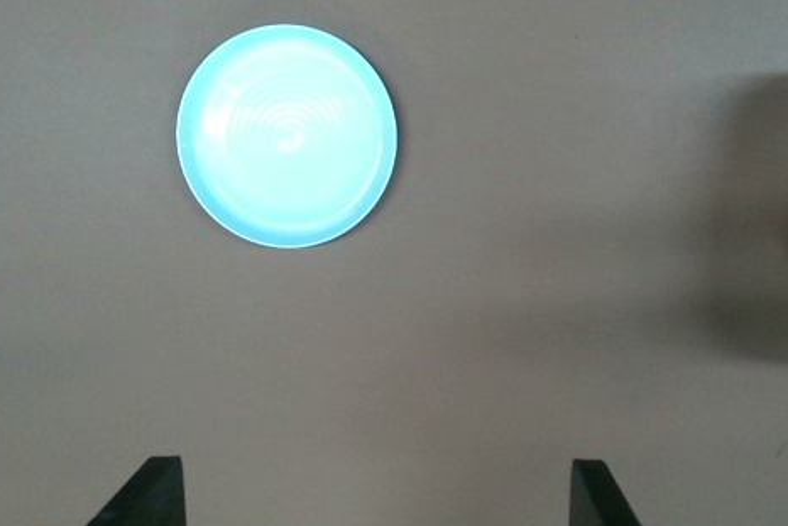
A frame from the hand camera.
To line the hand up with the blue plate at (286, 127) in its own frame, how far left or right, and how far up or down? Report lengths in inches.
Left 4.1 inches, up 5.1 inches.

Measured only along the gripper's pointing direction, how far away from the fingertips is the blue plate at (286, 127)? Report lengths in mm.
412 millimeters.

